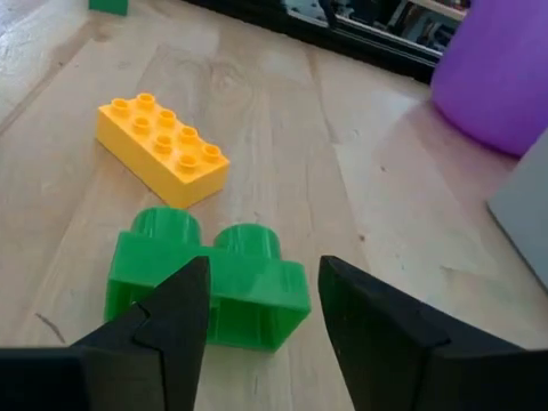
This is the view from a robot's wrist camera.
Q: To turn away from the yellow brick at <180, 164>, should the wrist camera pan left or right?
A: Right
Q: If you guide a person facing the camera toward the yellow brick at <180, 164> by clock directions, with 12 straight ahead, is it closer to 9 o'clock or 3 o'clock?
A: 3 o'clock
